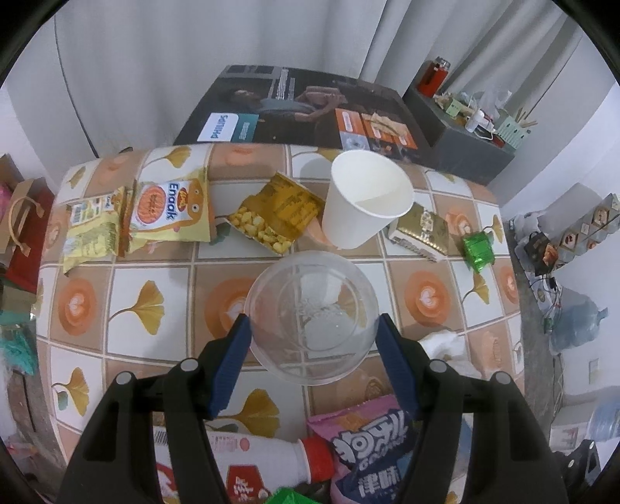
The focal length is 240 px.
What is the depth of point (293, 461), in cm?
12.1
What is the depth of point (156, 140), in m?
0.758
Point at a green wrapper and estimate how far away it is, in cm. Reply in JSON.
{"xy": [476, 245], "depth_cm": 26.8}
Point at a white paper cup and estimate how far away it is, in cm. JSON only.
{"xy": [371, 191], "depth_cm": 21.1}
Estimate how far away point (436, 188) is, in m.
0.303
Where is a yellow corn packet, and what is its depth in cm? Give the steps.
Pixel: (274, 217)
Edges: (257, 194), (301, 234)
Span in the image = sqrt((301 - 257)**2 + (234 - 194)**2) = 59 px
Actual span ~ 6.1 cm
Distance = focal length * actual span / span in the image = 240 * 6.1 / 59 = 24.8 cm
